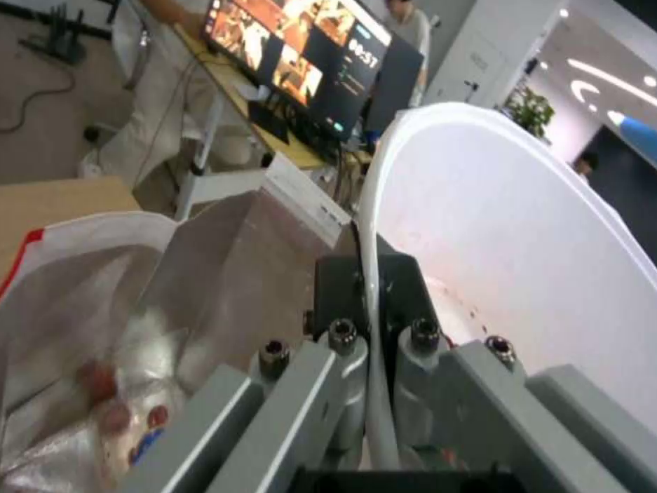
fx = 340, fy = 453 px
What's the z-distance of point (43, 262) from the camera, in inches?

8.7

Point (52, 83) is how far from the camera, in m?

2.034

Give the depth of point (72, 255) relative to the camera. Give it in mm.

241

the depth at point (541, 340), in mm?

228

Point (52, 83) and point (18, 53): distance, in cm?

22.2

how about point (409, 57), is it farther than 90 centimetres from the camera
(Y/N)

Y.

